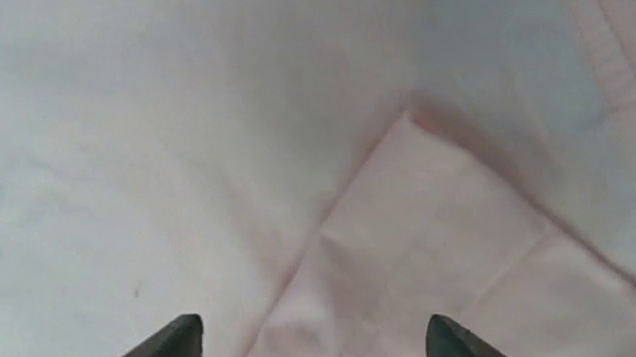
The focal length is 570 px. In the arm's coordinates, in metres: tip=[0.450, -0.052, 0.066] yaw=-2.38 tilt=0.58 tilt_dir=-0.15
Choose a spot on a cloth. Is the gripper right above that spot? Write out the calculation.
Cloth: at (315, 128)
Going straight down, the gripper lands at: (369, 256)
Gap right in the picture ≈ -0.020 m
Gap up in the picture ≈ 0.041 m
Picture right, in the arm's axes = (cos(yaw), sin(yaw)) = (cos(-2.38), sin(-2.38)) = (-0.724, -0.690)
Picture up, in the arm's axes = (-sin(yaw), cos(yaw)) = (0.690, -0.724)
Move = gap right × picture right + gap up × picture up = -0.020 × (-0.724, -0.690) + 0.041 × (0.690, -0.724) = (0.043, -0.016) m
Goal = tip + move = (0.450, -0.052) + (0.043, -0.016) = (0.493, -0.068) m
Length of the move = √(0.043² + (-0.016)²) = 0.046 m
Lined up (within 0.02 m)? 0.046 ≥ 0.02, so no
